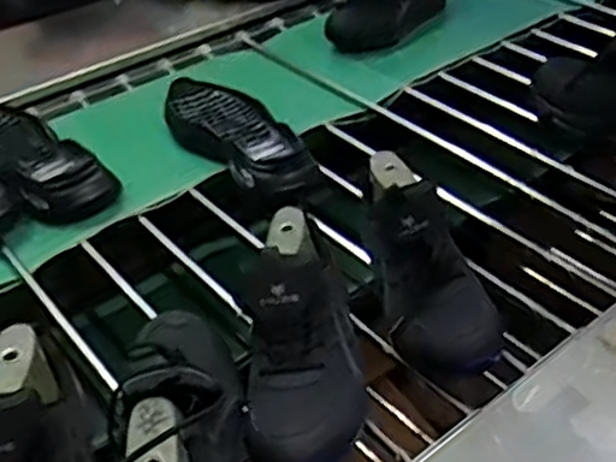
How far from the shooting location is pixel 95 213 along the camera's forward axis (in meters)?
0.956

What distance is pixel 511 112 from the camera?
1.008m

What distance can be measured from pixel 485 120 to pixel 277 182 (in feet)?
0.970

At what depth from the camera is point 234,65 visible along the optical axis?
1.231 meters

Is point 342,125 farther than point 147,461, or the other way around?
point 342,125

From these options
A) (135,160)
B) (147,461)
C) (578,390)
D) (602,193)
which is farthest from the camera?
(135,160)

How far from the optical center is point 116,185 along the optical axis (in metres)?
0.960

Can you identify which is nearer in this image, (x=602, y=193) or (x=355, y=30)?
(x=602, y=193)

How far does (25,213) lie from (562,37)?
0.812 meters

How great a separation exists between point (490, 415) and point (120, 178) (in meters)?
0.575

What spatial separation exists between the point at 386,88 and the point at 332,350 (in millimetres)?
559

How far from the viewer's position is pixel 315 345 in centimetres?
64.0

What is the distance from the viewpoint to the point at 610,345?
0.647 m

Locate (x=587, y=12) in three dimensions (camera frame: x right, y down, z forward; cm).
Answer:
(45.3, -35.4, 126.6)

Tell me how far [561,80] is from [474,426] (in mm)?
556

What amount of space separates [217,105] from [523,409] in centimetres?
61.5

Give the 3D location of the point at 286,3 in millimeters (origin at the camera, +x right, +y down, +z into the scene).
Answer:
(-31, -375, 1344)

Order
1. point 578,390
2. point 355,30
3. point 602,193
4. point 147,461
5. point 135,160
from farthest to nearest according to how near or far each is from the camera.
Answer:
point 355,30
point 135,160
point 602,193
point 578,390
point 147,461

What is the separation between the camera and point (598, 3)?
128.4 cm

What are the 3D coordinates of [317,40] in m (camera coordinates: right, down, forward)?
(0.017, -0.296, 1.264)

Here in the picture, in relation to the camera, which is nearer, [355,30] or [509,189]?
[509,189]

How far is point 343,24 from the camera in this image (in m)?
1.201

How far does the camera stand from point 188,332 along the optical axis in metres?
0.686
